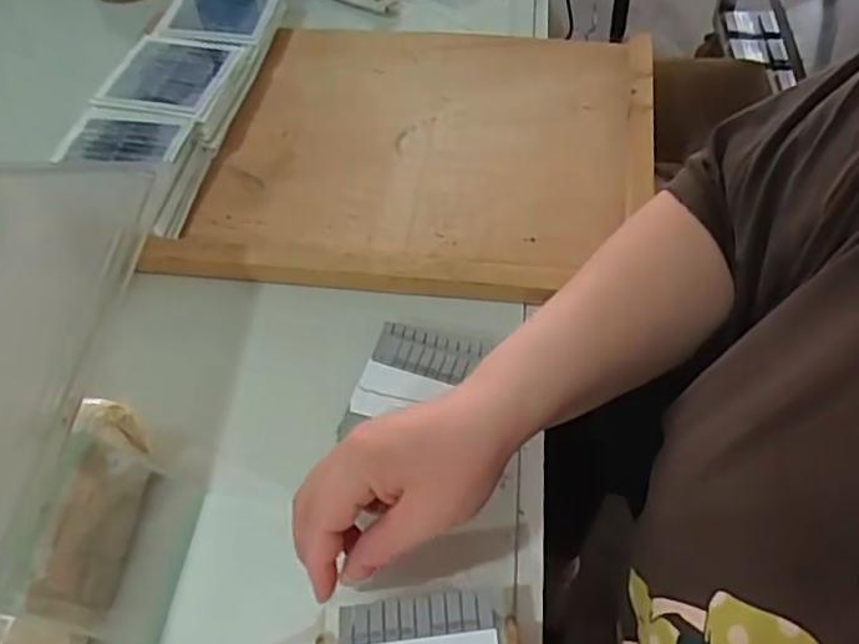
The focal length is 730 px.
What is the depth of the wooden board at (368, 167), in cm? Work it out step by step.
Endpoints: (211, 167), (655, 183)
Actual size ~ 37.0 cm
Size in the image = sqrt((655 - 211)**2 + (183 - 167)**2) = 444 px
Depth = focal length * actual size / size in the image = 730 * 37.0 / 444 = 60.8 cm
